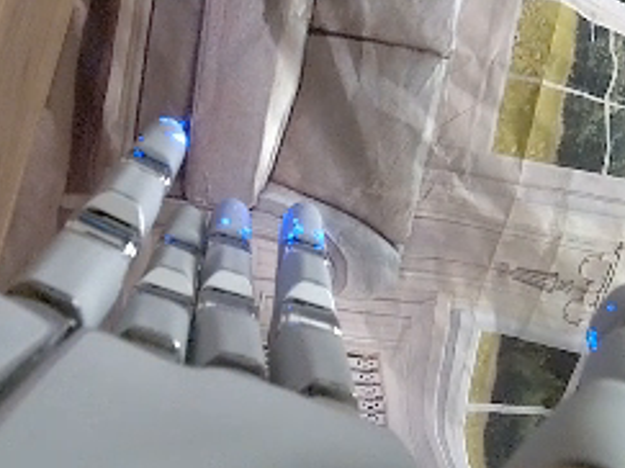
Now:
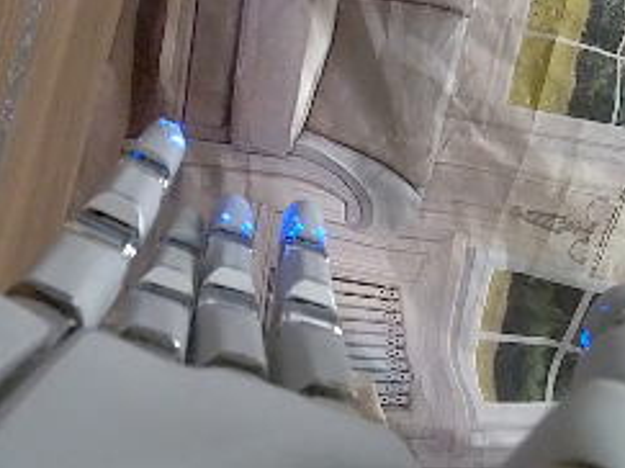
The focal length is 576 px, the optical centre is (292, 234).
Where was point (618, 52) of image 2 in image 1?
[606, 97]
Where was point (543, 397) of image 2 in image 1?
out of view
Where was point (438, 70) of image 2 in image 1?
[416, 116]
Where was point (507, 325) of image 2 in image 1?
[497, 394]
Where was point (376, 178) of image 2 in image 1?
[351, 235]
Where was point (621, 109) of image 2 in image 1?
[612, 157]
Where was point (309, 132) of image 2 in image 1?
[275, 184]
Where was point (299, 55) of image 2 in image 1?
[263, 99]
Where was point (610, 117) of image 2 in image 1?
[601, 165]
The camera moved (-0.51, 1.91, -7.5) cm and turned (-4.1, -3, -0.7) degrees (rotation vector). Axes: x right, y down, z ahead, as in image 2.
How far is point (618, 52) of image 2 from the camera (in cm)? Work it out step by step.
Match in image 1: (606, 97)
Lens distortion: small, but non-square pixels can throw off triangulation
Estimated depth: about 65.1 cm
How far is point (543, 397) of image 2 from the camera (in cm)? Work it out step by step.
Match in image 1: out of view, so can't triangulate
Estimated depth: about 76.5 cm
